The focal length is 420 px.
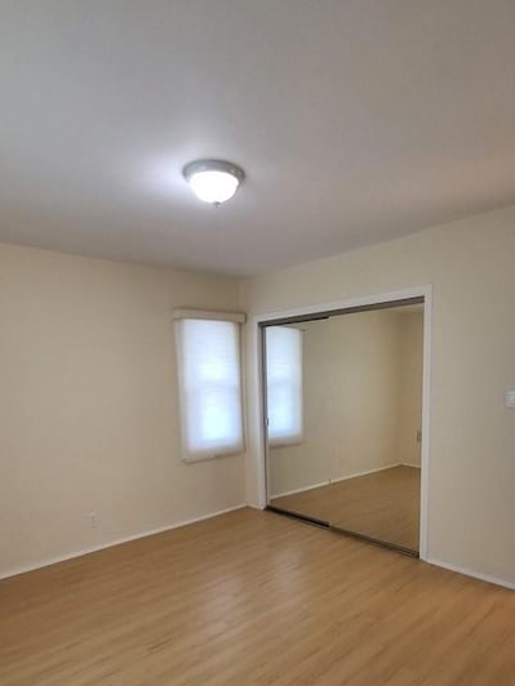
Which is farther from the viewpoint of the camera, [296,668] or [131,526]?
[131,526]

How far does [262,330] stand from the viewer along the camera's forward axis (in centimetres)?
463

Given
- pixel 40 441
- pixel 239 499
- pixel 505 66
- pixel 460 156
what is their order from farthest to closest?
pixel 239 499
pixel 40 441
pixel 460 156
pixel 505 66

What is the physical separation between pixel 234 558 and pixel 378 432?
3.46 m

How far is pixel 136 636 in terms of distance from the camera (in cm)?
219

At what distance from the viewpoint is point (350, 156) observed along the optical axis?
2208 millimetres

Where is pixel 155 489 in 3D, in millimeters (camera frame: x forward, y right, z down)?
(3909, -1002, 1481)

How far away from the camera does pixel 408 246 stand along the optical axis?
3.37 meters

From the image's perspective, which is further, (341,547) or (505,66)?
(341,547)

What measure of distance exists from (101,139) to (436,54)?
4.44 feet

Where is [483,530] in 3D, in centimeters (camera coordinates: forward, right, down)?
(272, 162, 136)

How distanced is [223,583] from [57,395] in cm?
204

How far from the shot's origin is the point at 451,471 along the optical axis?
116 inches

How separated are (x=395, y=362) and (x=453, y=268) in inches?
134

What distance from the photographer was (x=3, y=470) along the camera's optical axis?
3.13 metres

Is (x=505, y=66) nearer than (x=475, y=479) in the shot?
Yes

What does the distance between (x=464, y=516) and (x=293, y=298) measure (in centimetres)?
248

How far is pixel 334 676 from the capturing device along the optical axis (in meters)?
1.80

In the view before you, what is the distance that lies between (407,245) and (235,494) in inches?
122

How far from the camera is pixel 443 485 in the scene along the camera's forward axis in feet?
9.73

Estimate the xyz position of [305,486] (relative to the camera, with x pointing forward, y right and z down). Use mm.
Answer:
(4994, 613, 1871)

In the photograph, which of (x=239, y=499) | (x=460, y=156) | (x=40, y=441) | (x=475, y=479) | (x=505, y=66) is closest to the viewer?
(x=505, y=66)

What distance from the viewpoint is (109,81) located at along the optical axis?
1.68 m
